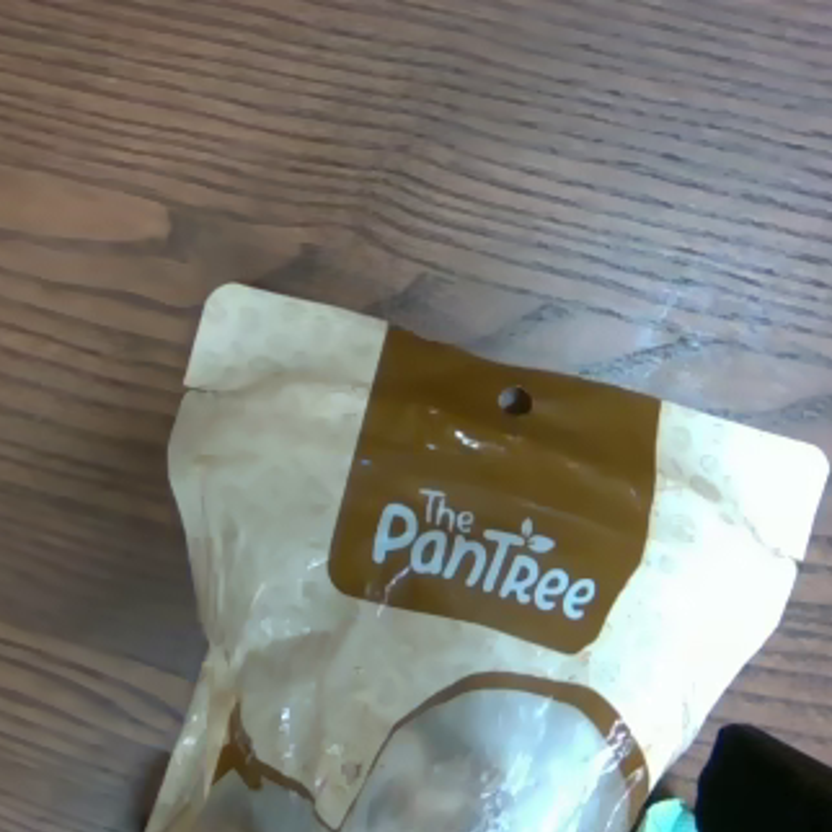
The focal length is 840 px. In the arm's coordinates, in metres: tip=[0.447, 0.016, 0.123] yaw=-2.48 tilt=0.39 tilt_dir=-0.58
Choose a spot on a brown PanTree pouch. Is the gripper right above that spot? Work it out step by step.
Brown PanTree pouch: at (499, 538)
Going straight down, the gripper lands at: (342, 588)
Error right in the image ≈ 0.034 m
Error up in the image ≈ 0.011 m
Image right, in the arm's axes = (cos(yaw), sin(yaw)) = (cos(-2.48), sin(-2.48)) = (-0.789, -0.614)
Image up, in the arm's axes = (-sin(yaw), cos(yaw)) = (0.614, -0.789)
Move = error right * image right + error up * image up = 0.034 * (-0.789, -0.614) + 0.011 * (0.614, -0.789) = (-0.020, -0.030) m
New position = tip + move = (0.447, 0.016) + (-0.020, -0.030) = (0.427, -0.014) m
Distance to move = sqrt((-0.020)^2 + (-0.030)^2) = 0.036 m
Lined up (within 0.02 m)? 0.036 >= 0.02, so no
